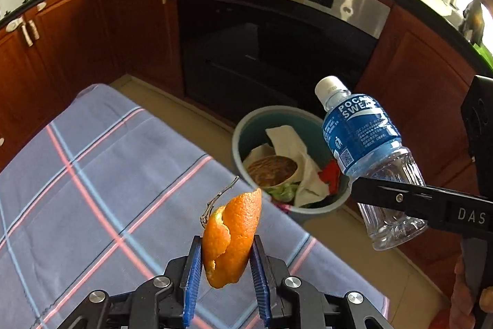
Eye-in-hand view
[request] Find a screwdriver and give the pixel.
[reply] no screwdriver in view
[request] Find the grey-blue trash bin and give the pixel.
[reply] (248, 128)
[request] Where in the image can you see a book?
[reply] not in view
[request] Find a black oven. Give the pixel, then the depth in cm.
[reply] (266, 35), 43.5 cm
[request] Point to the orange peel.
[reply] (233, 238)
